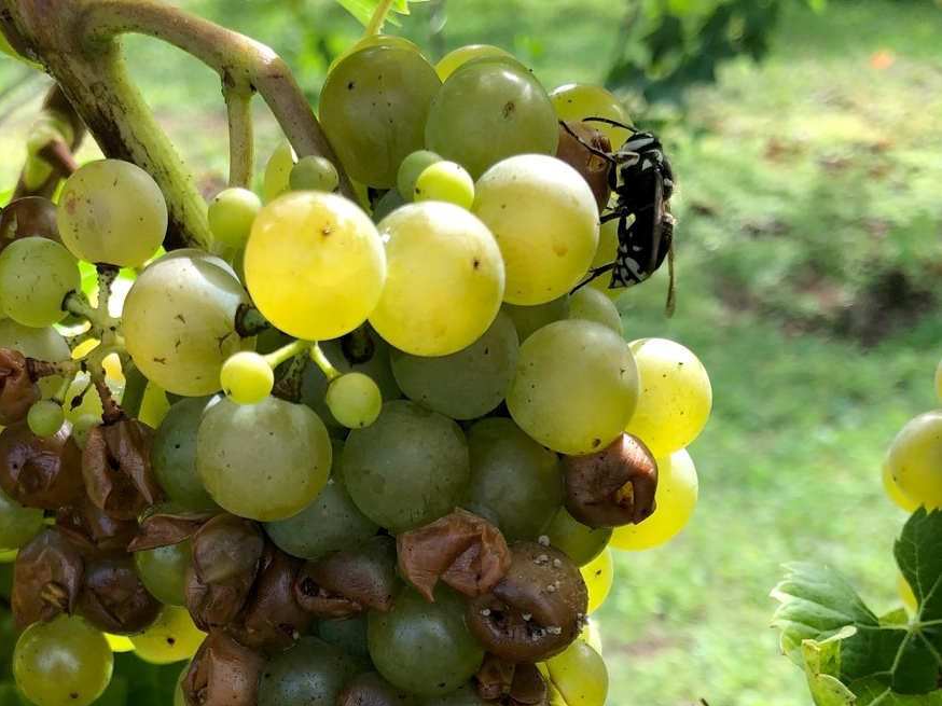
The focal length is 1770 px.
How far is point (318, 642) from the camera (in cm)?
21.2
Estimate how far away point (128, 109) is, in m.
0.23
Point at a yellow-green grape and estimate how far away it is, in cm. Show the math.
Pixel: (438, 278)
Edges: (430, 356), (443, 203)
Apparent size = √((443 − 430)² + (356 − 203)²) = 154 px
Real size ≈ 1.7 cm
Depth = focal length × real size ÷ apparent size = 1770 × 1.7 ÷ 154 = 19.5 cm
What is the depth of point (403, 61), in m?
0.22
